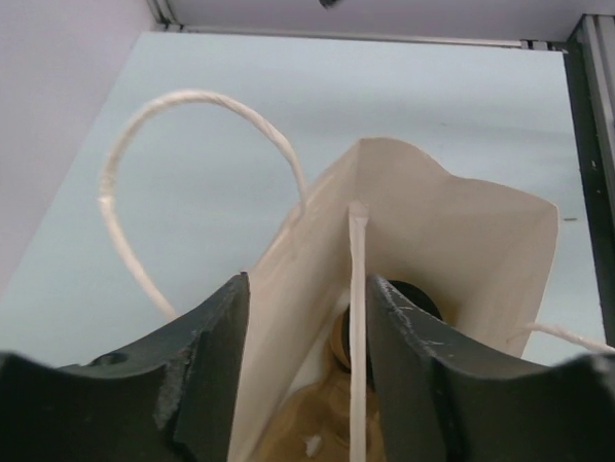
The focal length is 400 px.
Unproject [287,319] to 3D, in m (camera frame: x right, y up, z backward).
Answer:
(-0.015, -0.067, -0.302)

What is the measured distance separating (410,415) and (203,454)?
0.166 ft

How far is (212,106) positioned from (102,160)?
0.593 ft

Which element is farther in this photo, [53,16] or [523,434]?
[53,16]

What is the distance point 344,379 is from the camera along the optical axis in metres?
0.387

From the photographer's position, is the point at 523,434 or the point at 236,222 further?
the point at 236,222

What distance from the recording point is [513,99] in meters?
0.583

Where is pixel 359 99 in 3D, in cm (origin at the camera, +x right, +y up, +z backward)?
(7.8, 19.8, -60.7)

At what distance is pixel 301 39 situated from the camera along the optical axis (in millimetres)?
683

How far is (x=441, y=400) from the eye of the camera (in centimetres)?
7.2

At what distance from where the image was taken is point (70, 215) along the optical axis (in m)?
0.548

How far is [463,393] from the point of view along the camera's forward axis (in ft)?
0.202

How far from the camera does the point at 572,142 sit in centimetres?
53.8

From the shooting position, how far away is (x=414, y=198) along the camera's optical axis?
25.1 cm

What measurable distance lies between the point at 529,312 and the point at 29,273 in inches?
22.20

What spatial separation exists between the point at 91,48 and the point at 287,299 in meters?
0.561

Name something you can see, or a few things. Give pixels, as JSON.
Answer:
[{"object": "takeout coffee", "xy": [421, 297]}]

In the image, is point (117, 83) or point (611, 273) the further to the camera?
point (117, 83)
